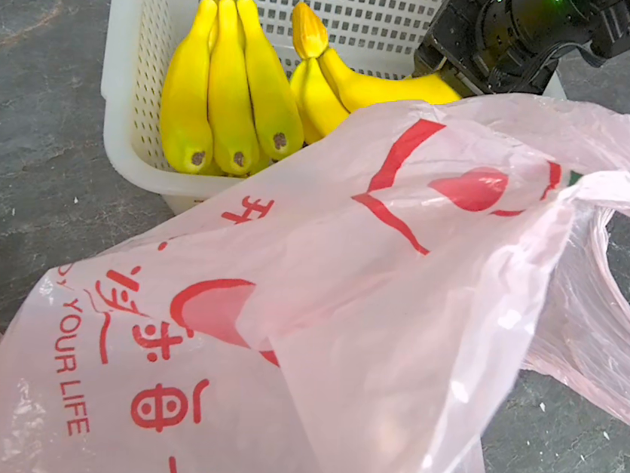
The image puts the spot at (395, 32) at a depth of 516 millimeters.
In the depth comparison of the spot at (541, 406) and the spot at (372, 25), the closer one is the spot at (541, 406).
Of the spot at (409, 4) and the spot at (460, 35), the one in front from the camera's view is the spot at (460, 35).
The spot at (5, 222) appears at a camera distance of 377 millimeters.
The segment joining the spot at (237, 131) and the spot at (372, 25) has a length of 220 millimeters.
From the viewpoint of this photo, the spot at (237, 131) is 370 millimeters away.
